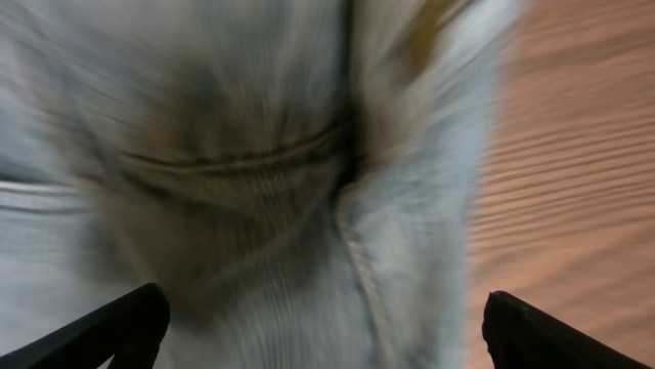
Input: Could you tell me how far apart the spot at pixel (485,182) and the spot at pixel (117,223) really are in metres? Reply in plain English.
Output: They're about 0.182 m apart.
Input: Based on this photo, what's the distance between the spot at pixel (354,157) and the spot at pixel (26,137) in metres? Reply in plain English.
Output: Straight line: 0.162 m.
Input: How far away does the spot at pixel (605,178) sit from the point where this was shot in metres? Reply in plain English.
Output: Close to 0.158 m.
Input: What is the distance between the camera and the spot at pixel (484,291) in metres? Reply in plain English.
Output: It's 0.163 m away.
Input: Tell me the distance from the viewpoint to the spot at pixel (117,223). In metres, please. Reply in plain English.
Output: That's 0.164 m.
